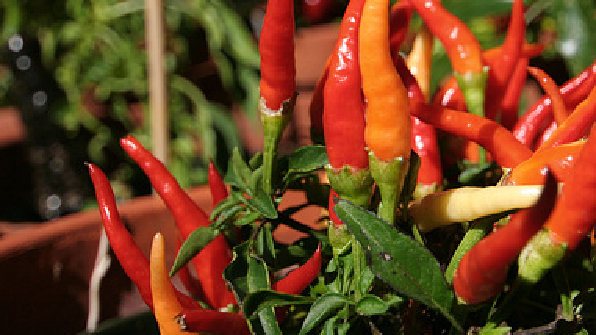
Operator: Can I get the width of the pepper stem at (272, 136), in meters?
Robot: 0.003 m
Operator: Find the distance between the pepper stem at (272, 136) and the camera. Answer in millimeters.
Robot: 218 mm
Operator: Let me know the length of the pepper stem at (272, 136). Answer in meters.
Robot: 0.019 m
